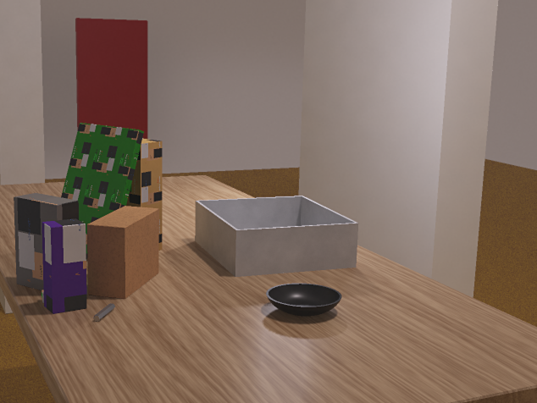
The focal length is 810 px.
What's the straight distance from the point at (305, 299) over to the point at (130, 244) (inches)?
9.9

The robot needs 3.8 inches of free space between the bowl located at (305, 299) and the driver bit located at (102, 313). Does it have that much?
yes

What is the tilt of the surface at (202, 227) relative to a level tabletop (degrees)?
90

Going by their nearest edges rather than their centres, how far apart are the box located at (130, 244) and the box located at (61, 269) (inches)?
1.1

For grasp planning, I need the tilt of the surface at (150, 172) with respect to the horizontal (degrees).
90

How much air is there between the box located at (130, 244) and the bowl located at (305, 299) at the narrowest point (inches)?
7.6

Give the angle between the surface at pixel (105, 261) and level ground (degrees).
90

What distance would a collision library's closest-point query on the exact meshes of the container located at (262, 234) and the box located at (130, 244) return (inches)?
4.2

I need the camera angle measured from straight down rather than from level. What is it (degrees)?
78

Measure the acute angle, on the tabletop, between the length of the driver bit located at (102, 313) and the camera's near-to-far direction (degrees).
12

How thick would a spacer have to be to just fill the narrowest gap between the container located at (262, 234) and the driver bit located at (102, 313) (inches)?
8.8

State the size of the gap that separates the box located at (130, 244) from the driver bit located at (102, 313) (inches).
1.7

